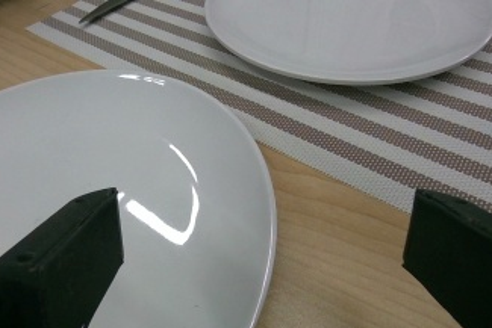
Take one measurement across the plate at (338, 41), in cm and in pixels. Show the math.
Real size ≈ 16.0 cm
Edges: (221, 42), (486, 42)
Size in pixels = 486 - 221 = 265 px
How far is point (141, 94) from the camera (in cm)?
18.8
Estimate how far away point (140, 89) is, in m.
0.189
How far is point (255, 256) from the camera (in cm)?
12.6
